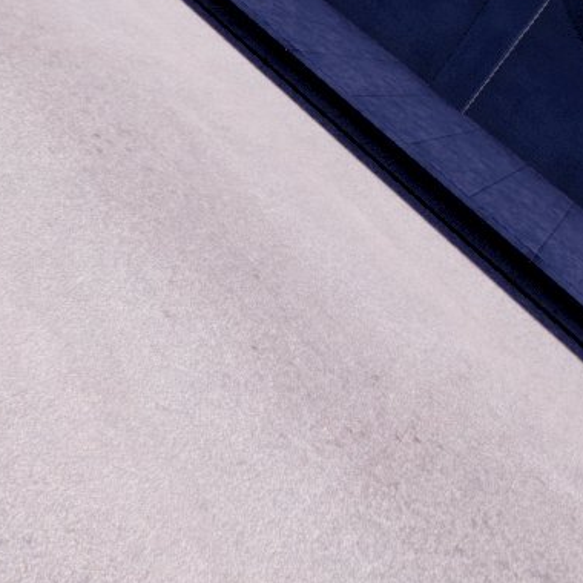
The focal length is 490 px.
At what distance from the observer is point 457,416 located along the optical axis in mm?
4191

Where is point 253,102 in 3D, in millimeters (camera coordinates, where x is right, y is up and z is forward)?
(-493, 2561, 6412)

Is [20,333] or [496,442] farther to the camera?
[496,442]

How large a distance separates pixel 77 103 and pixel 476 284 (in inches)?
188

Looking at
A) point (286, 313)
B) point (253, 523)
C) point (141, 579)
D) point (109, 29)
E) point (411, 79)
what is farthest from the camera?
point (411, 79)

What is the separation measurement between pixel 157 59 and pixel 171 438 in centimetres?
487

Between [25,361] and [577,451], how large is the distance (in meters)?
4.67

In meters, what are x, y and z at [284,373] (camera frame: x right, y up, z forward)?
(-0.04, -0.58, 3.64)

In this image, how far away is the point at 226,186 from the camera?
190 inches

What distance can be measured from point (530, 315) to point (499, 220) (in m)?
1.67

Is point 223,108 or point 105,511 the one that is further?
point 223,108

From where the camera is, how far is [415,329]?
4.73m

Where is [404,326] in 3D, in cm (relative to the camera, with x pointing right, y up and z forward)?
(109, -31, 468)

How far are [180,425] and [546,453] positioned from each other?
3.31m

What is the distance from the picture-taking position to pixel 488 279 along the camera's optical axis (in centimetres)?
615

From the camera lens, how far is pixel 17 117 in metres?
4.11

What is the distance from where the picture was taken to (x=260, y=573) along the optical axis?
2.71 m

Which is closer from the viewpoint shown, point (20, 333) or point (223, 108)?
point (20, 333)

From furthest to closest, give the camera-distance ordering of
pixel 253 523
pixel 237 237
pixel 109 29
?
pixel 109 29 > pixel 237 237 > pixel 253 523

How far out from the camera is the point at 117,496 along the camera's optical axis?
264 centimetres

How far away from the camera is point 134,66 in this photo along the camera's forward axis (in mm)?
5556

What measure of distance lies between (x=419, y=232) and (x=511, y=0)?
21.0 ft

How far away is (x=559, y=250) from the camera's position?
7331 millimetres
